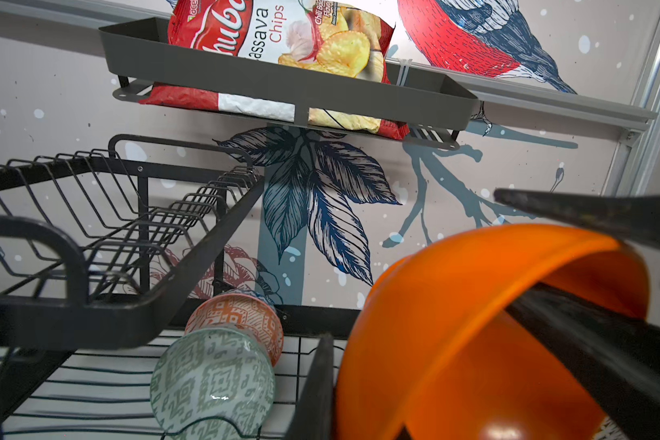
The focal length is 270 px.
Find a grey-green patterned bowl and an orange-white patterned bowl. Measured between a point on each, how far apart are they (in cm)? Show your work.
Grey-green patterned bowl: at (213, 378), depth ≈ 31.4 cm
Orange-white patterned bowl: at (237, 316), depth ≈ 31.2 cm
Gap in the image plane ≈ 7.4 cm
Depth gap = 31.4 − 31.2 = 0.2 cm
Total distance = √(gap in the image plane² + depth gap²) = √(7.4² + 0.2²) = 7.4 cm
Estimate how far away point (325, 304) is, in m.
0.524
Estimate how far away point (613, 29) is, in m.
0.469
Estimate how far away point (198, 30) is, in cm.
30.9
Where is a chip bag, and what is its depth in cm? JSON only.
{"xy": [277, 39], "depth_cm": 32.1}
